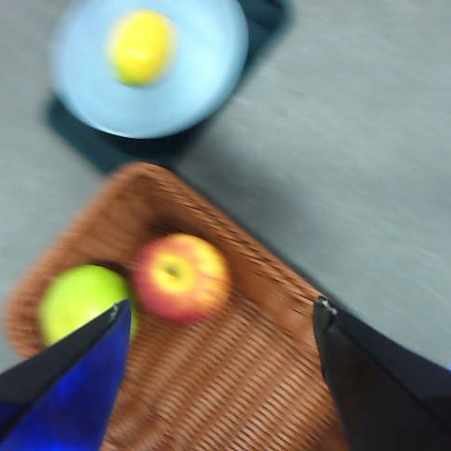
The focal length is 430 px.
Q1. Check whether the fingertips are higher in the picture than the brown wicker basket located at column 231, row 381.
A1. Yes.

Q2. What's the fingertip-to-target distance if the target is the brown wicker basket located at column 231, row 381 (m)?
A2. My estimate: 0.26 meters.

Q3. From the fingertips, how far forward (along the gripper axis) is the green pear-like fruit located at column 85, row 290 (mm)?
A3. Close to 191 millimeters.

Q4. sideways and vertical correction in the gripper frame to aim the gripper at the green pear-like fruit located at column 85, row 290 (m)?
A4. The alignment correction needed for the green pear-like fruit located at column 85, row 290 in the gripper frame is 0.11 meters to the left and 0.10 meters down.

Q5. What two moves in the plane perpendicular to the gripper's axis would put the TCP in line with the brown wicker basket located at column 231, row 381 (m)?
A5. The in-plane displacement from the gripper axis to the brown wicker basket located at column 231, row 381 amounts to 0.01 meters to the right and 0.18 meters down.

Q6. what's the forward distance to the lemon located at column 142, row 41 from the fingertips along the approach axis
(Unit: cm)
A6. About 34 centimeters along the axis.

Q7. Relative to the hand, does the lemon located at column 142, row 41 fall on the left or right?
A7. Looks like left.

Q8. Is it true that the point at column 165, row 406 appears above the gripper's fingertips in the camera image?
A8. No.

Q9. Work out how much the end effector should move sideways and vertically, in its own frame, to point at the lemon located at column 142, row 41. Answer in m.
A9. The in-plane displacement from the gripper axis to the lemon located at column 142, row 41 amounts to 0.08 meters to the left and 0.09 meters up.

